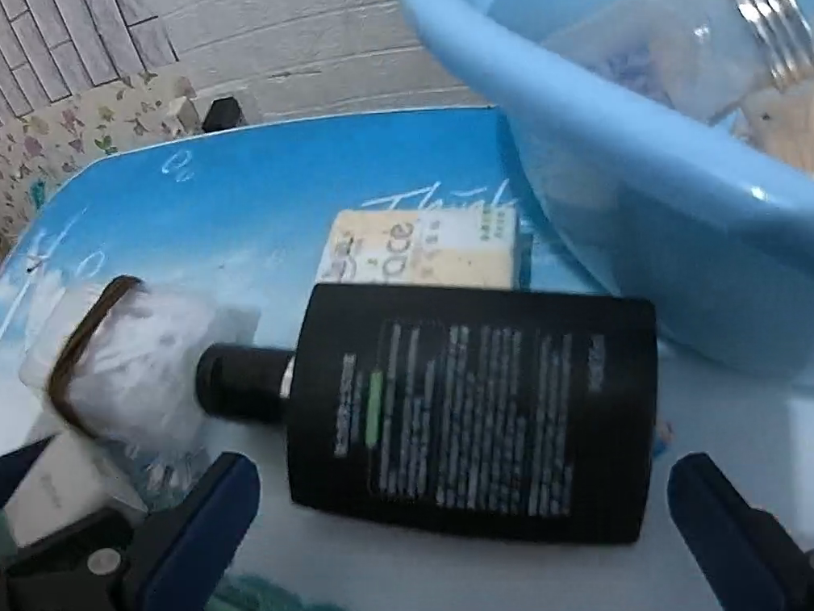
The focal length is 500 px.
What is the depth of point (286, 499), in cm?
13.1
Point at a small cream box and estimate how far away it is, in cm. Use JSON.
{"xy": [426, 252], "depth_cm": 14.8}
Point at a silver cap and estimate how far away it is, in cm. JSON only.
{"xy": [775, 25], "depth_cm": 8.0}
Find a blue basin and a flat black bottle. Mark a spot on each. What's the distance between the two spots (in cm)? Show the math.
Blue basin: at (753, 244), depth: about 5.5 cm
Flat black bottle: at (478, 413), depth: about 11.0 cm
Gap across the image: about 4.6 cm
Depth gap = 11.0 - 5.5 = 5.5 cm
Distance = sqrt(gap across the image^2 + depth gap^2) = sqrt(4.6^2 + 5.5^2) = 7.2 cm
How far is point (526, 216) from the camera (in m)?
0.18
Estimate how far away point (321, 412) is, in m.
0.12
